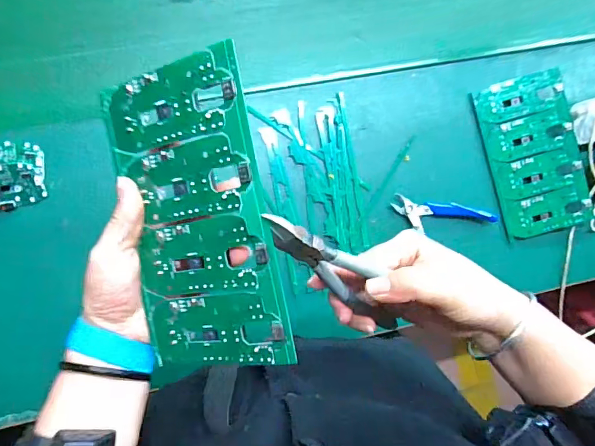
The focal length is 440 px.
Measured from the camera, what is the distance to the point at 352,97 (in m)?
0.52

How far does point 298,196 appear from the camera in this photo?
502 millimetres

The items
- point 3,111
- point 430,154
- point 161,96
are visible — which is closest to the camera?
point 161,96

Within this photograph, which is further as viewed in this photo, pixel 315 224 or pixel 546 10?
pixel 546 10

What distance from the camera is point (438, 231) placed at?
528 millimetres

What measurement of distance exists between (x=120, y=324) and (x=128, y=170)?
0.10 metres

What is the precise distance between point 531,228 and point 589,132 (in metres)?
0.13

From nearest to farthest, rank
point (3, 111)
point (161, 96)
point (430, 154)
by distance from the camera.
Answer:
point (161, 96) < point (3, 111) < point (430, 154)

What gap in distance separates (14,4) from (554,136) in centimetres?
62.5

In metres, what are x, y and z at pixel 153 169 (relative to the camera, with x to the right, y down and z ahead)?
(-0.094, -0.034, 0.284)

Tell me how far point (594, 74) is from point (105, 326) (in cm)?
63.5

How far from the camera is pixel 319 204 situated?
506 mm

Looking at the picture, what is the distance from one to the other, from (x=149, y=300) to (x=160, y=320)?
0.62 inches

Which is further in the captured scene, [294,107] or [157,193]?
[294,107]

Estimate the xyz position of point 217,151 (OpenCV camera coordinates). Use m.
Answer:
(-0.048, -0.042, 0.260)

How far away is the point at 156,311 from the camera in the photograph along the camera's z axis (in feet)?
0.97

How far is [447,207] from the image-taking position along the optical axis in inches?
20.81

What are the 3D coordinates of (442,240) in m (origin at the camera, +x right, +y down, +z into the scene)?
(0.172, 0.022, 0.529)

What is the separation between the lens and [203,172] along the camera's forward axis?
0.874 feet

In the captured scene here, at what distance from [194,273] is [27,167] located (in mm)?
269

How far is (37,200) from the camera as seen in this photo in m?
0.44

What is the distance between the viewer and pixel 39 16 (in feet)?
1.54

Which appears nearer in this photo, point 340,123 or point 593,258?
point 340,123
